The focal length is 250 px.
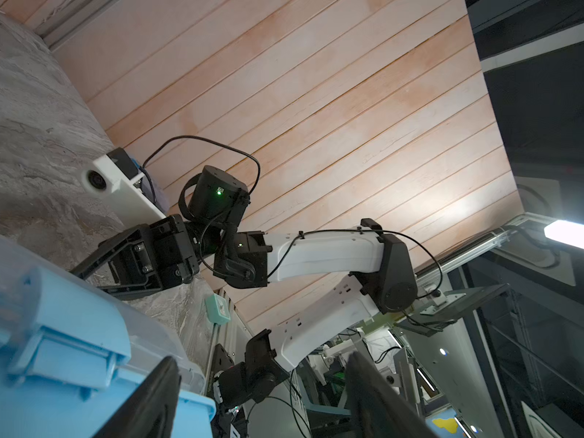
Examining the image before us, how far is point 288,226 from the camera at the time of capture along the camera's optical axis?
759 mm

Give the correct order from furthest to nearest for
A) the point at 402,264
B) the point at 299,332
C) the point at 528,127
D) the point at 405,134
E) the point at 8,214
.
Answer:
the point at 528,127 > the point at 405,134 > the point at 299,332 > the point at 402,264 > the point at 8,214

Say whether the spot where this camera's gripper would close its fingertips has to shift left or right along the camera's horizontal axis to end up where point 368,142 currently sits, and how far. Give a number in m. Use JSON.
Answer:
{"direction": "right", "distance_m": 0.225}

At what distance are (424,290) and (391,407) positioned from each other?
2.942 feet

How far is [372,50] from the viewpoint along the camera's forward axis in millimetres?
688

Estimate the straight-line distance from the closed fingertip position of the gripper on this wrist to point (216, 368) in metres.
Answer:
0.491

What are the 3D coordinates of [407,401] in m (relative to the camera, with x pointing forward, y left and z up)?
(0.714, -0.315, -0.474)

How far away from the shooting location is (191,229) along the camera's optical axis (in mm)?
301

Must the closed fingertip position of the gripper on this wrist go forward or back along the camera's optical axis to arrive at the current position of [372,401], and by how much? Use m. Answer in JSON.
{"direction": "back", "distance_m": 0.019}

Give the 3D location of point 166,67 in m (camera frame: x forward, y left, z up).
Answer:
(0.591, 0.318, 0.357)

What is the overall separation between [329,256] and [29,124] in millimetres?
498

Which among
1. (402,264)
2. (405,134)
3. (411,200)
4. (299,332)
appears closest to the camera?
(402,264)

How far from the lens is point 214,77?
62.1 cm

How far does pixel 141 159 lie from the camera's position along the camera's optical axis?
0.627m

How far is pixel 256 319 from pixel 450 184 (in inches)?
28.88

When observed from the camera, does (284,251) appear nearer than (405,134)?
Yes

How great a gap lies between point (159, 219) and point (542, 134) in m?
2.731

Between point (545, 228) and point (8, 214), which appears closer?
point (8, 214)

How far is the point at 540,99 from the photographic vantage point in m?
2.033

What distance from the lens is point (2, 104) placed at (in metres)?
0.304

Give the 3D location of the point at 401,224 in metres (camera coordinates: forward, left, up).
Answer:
(0.833, -0.341, -0.018)

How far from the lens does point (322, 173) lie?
739 mm

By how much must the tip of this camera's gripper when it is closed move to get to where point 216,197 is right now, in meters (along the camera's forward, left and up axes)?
(0.203, 0.082, 0.078)

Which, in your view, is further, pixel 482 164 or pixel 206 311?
pixel 482 164

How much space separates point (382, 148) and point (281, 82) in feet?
1.105

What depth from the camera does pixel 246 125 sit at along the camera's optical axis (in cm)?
66.6

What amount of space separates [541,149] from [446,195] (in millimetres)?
1729
